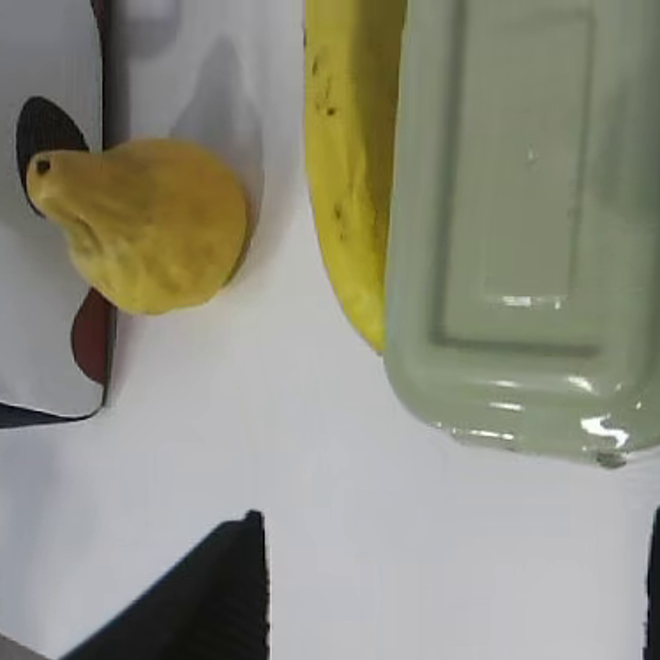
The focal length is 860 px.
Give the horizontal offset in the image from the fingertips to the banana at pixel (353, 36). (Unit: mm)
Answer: 29 left
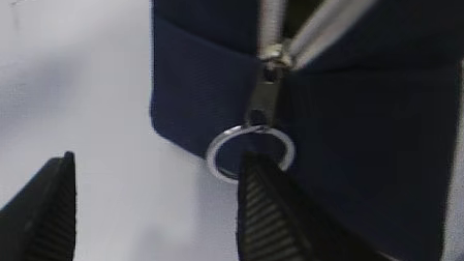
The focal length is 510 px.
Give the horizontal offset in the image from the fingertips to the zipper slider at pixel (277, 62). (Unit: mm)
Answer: 38 right
